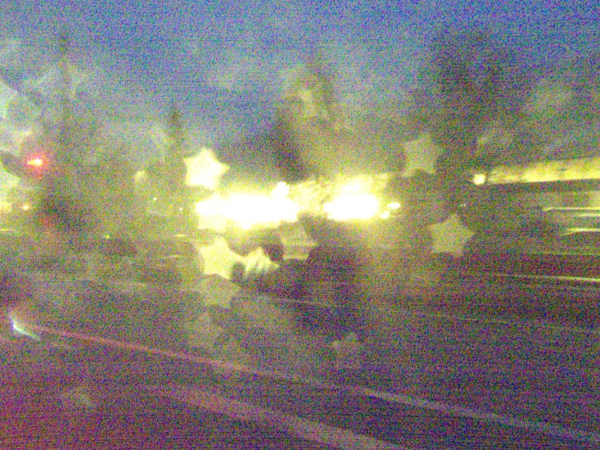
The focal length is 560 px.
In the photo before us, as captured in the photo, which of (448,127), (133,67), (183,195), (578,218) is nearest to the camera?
(133,67)

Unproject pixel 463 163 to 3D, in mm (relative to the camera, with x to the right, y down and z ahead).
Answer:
(14085, -5219, 49746)

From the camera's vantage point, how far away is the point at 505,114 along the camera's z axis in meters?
46.6

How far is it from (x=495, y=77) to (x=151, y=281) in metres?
46.1

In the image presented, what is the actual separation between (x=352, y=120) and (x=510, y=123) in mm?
12663

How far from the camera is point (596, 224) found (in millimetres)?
46181

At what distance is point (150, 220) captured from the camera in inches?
2643

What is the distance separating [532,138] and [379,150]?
1344cm

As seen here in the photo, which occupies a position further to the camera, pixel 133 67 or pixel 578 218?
pixel 578 218

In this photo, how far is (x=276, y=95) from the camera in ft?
165

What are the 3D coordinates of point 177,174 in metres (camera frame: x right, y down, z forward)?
(-14.19, -5.63, 63.42)

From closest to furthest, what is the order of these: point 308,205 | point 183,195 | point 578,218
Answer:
point 308,205
point 578,218
point 183,195

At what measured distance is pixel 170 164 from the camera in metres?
64.1

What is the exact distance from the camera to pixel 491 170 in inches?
1932

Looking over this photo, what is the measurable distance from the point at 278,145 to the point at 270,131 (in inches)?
61.7

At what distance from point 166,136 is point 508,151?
36.2 meters

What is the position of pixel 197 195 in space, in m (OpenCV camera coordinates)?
(-12.07, -3.39, 65.16)

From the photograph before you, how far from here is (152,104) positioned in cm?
265

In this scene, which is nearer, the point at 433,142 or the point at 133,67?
the point at 133,67

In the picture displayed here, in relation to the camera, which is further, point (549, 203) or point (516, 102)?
point (549, 203)

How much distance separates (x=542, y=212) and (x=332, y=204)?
21.1 m

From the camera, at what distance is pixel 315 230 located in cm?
5020

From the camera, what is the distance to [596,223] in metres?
46.2
